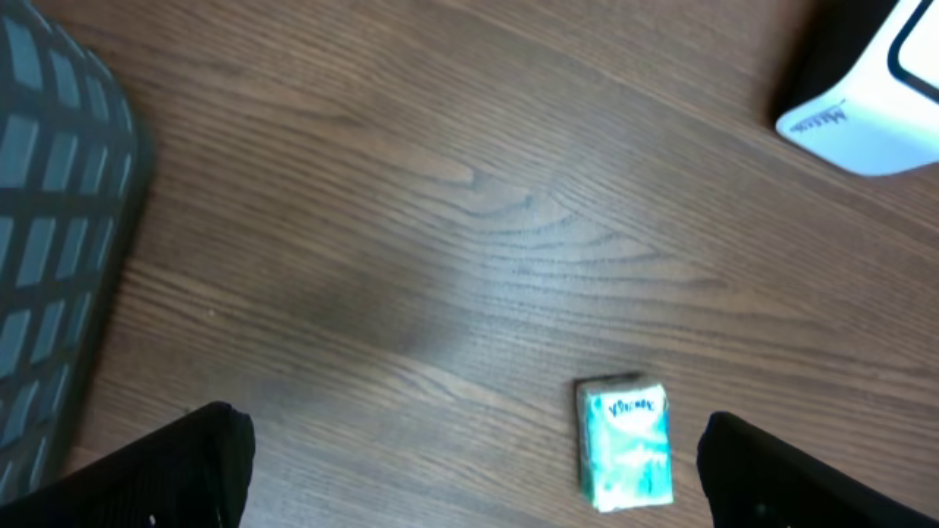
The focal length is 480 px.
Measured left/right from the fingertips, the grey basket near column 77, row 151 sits 153 mm left.
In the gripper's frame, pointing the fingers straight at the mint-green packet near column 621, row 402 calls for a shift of 90 mm right and 127 mm down.
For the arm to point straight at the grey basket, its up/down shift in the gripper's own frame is 31 mm up.
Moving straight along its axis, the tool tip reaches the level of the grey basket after 113 mm.
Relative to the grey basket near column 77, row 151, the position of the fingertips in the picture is lower.
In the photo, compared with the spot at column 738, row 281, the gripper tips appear lower.
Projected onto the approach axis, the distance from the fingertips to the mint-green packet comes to 150 mm.
